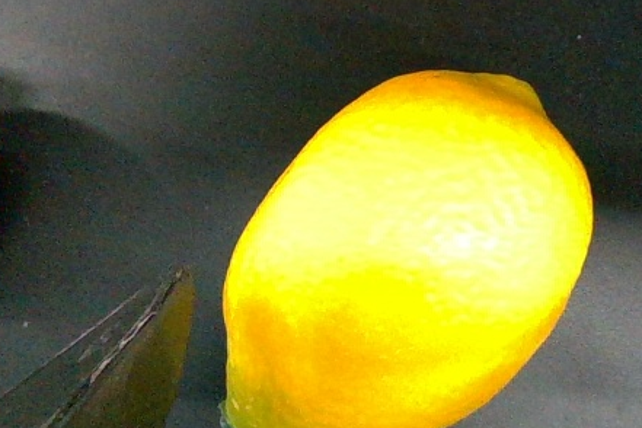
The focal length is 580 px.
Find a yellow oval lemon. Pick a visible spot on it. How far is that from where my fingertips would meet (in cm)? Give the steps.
Where the fingertips would meet: pixel (422, 288), depth ≈ 10.0 cm
Yellow oval lemon: pixel (414, 261), depth ≈ 9.8 cm
Ahead = object depth − fingertip depth = 9.8 − 10.0 = -0.2 cm
Right of the fingertips ≈ -0.2 cm
Down from the fingertips ≈ -0.5 cm
Straight-line distance = √(ahead² + right² + down²) = √((-0.2)² + (-0.2)² + (-0.5)²) = 0.6 cm
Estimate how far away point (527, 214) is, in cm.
10.2
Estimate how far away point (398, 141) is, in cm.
10.7
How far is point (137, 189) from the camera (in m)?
0.181
